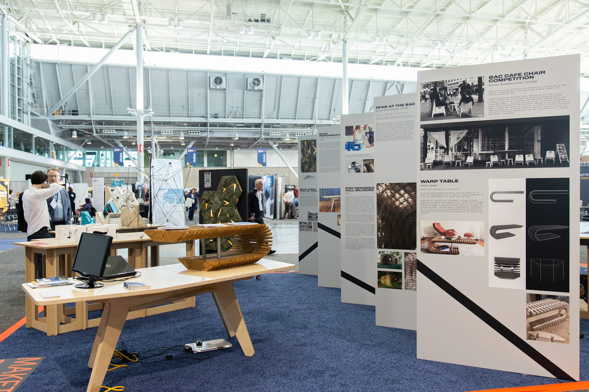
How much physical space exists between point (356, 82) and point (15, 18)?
14536 millimetres

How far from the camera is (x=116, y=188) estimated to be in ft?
24.5

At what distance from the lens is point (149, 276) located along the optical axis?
8.70 ft

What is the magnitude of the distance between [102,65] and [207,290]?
17464 millimetres

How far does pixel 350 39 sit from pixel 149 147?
48.2 feet

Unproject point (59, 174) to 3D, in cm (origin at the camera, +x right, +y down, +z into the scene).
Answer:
(-282, -26, 455)

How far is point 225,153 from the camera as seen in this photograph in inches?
992

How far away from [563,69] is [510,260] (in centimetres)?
133

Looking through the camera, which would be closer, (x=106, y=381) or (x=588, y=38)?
(x=106, y=381)

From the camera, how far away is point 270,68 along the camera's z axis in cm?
1847

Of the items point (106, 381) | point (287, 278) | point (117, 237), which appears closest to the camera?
point (106, 381)

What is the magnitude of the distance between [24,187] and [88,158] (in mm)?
10397

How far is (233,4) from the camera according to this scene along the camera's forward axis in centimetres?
1367

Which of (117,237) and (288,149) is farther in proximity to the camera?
(288,149)

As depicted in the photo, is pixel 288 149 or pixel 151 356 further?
pixel 288 149

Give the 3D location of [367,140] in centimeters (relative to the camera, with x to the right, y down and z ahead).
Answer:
(83, -63, 432)

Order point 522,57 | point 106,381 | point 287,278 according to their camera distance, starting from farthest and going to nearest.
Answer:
point 522,57 → point 287,278 → point 106,381

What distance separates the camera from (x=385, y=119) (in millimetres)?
3541

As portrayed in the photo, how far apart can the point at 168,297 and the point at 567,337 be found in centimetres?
271

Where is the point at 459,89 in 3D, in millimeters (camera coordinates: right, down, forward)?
(1208, -778, 2775)

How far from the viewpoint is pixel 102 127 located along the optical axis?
62.1 feet

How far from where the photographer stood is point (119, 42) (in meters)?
13.6

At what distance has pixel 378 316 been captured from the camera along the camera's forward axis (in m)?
3.66
